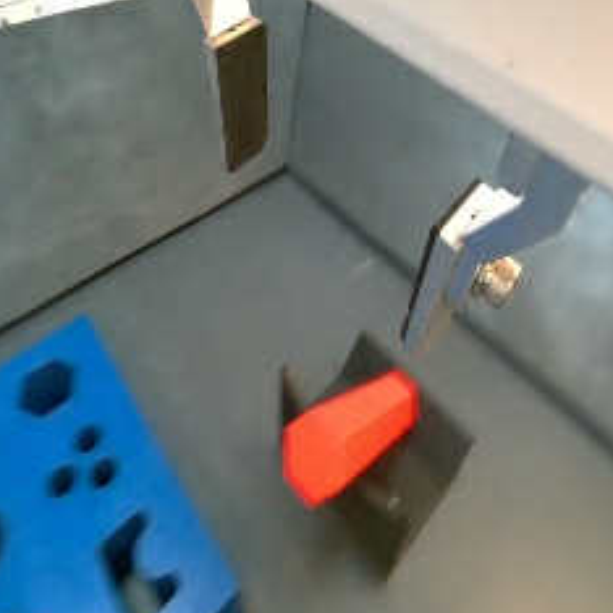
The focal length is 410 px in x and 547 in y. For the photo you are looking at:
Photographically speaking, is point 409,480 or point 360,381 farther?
point 360,381

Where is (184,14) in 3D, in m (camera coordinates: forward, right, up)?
(0.511, -0.153, 0.276)

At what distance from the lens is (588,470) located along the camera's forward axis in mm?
363

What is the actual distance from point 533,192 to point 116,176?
46.7cm

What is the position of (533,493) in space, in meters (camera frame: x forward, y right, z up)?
(0.347, 0.191, -0.119)

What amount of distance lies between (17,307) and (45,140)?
0.445 feet

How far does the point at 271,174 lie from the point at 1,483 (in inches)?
16.33

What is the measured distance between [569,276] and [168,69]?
1.570 feet

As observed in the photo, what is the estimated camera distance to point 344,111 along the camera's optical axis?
553mm

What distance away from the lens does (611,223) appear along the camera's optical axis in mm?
395

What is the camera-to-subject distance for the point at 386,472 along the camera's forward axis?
1.119 feet

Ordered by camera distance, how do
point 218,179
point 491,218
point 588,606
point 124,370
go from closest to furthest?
point 491,218 → point 588,606 → point 124,370 → point 218,179

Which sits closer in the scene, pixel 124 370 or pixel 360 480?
pixel 360 480

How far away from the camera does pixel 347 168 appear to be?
1.778ft

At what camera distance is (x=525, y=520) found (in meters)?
0.334

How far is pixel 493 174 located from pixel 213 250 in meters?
0.324

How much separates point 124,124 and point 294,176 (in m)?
0.229

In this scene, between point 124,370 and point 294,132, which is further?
point 294,132

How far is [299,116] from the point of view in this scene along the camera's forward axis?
590mm

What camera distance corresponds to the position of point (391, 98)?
1.713 ft

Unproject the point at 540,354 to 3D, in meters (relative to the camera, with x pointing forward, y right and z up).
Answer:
(0.409, 0.232, -0.036)

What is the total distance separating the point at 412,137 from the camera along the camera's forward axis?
19.78 inches

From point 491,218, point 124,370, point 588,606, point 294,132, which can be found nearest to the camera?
point 491,218
